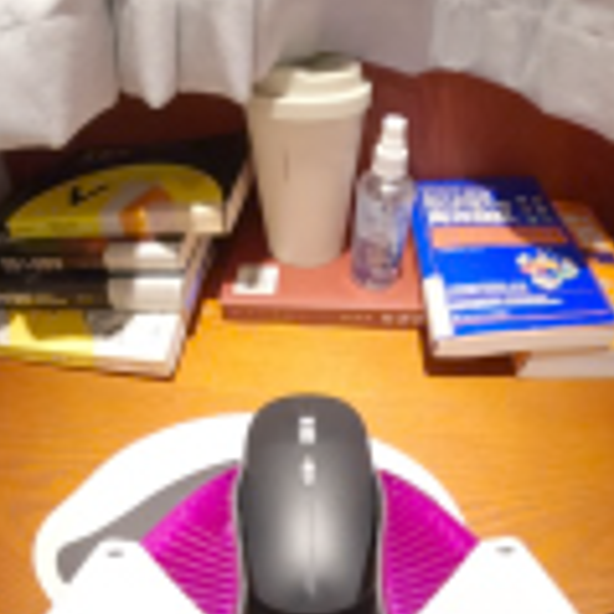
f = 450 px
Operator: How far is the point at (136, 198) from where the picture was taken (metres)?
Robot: around 0.334 metres
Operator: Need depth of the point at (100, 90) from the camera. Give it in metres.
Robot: around 0.211 metres
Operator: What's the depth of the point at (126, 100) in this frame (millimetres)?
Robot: around 394 millimetres
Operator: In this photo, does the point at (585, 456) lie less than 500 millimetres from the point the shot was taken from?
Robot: yep
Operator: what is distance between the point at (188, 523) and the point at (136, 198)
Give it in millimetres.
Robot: around 286 millimetres
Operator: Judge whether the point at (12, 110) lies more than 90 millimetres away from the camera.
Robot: yep
